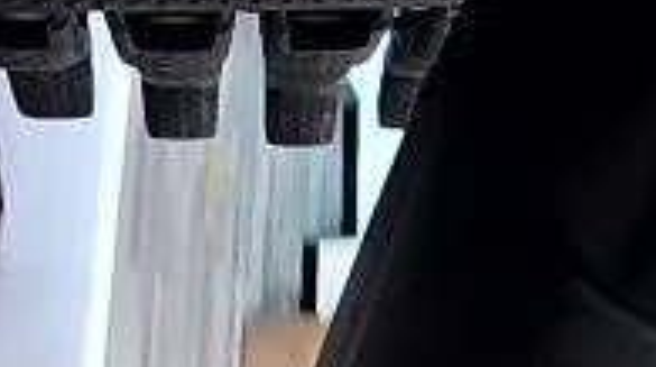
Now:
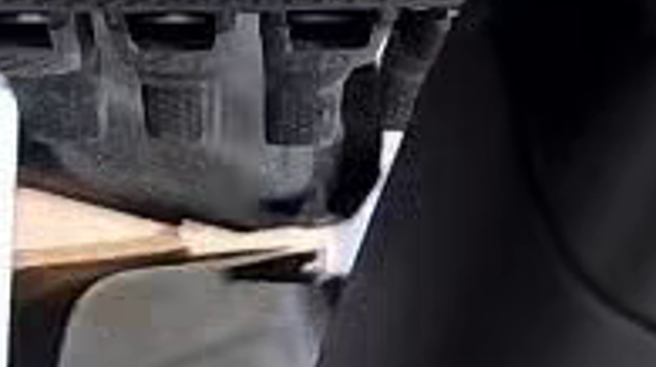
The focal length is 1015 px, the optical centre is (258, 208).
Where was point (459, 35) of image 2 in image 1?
on the gripper
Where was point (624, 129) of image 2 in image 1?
on the gripper
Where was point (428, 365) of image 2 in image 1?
on the gripper
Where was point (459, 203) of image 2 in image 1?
on the gripper
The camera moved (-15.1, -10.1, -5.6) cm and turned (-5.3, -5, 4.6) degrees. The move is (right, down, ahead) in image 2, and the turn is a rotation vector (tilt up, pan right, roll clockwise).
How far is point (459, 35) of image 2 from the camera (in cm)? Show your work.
In image 1: it moves with the camera, so can't triangulate
Depth ~ 6.7 cm
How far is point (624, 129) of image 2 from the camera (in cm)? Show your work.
In image 1: it moves with the camera, so can't triangulate
Depth ~ 5.7 cm
